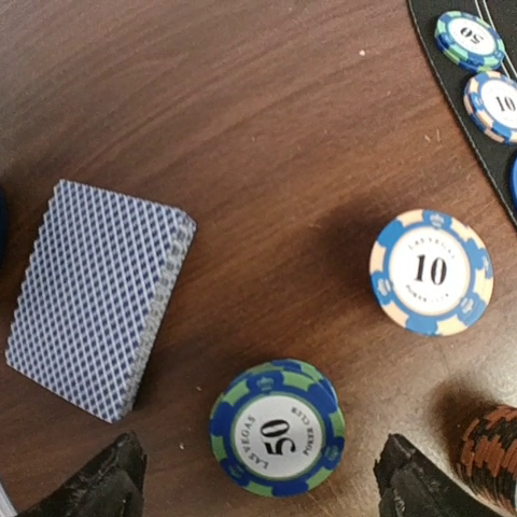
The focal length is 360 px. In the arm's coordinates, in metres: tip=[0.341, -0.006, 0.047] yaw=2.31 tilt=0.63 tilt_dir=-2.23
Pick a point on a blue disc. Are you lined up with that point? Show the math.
Blue disc: pixel (276, 422)
Going straight down, the gripper lands at: (262, 452)
Error right in the picture ≈ 0.005 m
Error up in the picture ≈ 0.009 m
Picture right, in the arm's axes = (cos(yaw), sin(yaw)) = (cos(2.31), sin(2.31)) = (-0.674, 0.739)
Picture up, in the arm's axes = (-sin(yaw), cos(yaw)) = (-0.739, -0.674)
Move = error right × picture right + error up × picture up = 0.005 × (-0.674, 0.739) + 0.009 × (-0.739, -0.674) = (-0.010, -0.002) m
Target = tip + move = (0.341, -0.006) + (-0.010, -0.002) = (0.331, -0.008) m
Length of the move = √((-0.010)² + (-0.002)²) = 0.010 m
Lined up (within 0.02 m)? 0.010 < 0.02, so yes
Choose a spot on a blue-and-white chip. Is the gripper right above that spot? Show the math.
Blue-and-white chip: pixel (430, 268)
Going straight down, the gripper lands at: (262, 452)
Error right in the picture ≈ 0.053 m
Error up in the picture ≈ 0.055 m
Picture right, in the arm's axes = (cos(yaw), sin(yaw)) = (cos(2.31), sin(2.31)) = (-0.674, 0.739)
Picture up, in the arm's axes = (-sin(yaw), cos(yaw)) = (-0.739, -0.674)
Move = error right × picture right + error up × picture up = 0.053 × (-0.674, 0.739) + 0.055 × (-0.739, -0.674) = (-0.076, 0.002) m
Target = tip + move = (0.341, -0.006) + (-0.076, 0.002) = (0.265, -0.004) m
Length of the move = √((-0.076)² + 0.002²) = 0.076 m
Lined up (within 0.02 m)? 0.076 ≥ 0.02, so no
